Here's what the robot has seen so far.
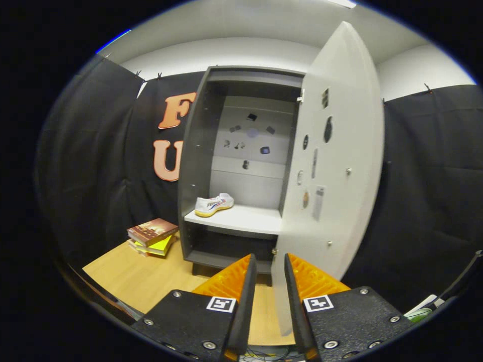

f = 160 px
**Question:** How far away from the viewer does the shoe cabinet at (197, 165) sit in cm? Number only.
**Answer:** 52.3

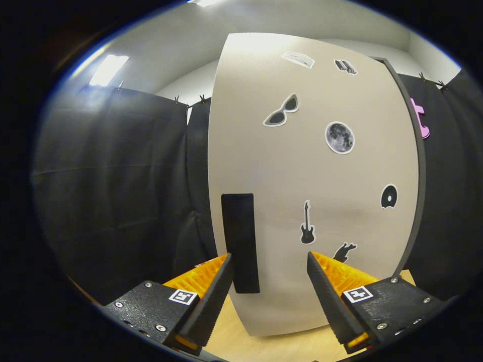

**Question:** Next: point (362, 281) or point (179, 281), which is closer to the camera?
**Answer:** point (362, 281)

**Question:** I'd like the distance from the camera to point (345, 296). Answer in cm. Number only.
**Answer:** 5.6

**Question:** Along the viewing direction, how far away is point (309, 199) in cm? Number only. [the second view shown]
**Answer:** 15.9

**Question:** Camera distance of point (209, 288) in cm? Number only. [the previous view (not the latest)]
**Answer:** 8.6

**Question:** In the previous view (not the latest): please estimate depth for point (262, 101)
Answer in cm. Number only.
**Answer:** 63.8

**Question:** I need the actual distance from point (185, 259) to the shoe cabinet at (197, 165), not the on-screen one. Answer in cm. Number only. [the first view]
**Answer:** 35.5

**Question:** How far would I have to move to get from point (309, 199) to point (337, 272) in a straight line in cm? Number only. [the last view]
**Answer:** 9.0

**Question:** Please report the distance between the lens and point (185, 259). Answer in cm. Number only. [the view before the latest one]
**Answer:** 47.5

